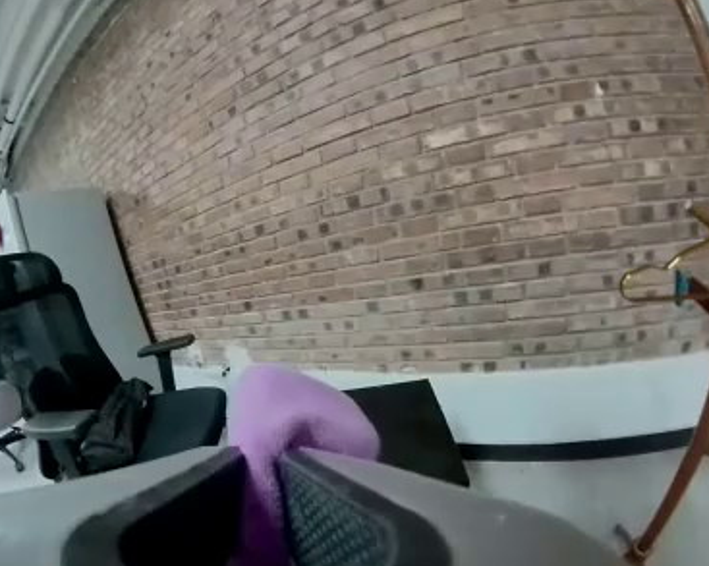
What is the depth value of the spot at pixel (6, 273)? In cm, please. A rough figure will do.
49 centimeters
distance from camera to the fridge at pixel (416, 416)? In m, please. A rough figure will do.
0.62 meters
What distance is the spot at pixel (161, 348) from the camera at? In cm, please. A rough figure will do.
87 centimeters
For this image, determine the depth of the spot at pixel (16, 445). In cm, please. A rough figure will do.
98 centimeters
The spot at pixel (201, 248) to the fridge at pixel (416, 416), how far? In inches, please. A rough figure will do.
42 inches
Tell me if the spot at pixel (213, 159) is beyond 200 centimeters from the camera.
no
